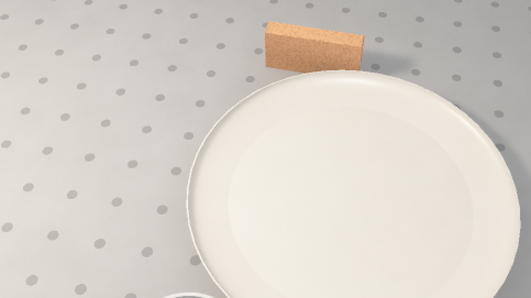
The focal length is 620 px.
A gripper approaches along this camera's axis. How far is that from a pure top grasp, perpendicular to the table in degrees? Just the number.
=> 37
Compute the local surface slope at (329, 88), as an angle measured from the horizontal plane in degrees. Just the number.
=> 22
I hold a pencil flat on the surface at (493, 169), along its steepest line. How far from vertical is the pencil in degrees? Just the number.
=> 62
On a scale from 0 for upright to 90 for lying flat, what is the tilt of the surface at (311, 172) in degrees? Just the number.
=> 90
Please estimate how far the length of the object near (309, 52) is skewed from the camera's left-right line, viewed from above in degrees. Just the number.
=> 13
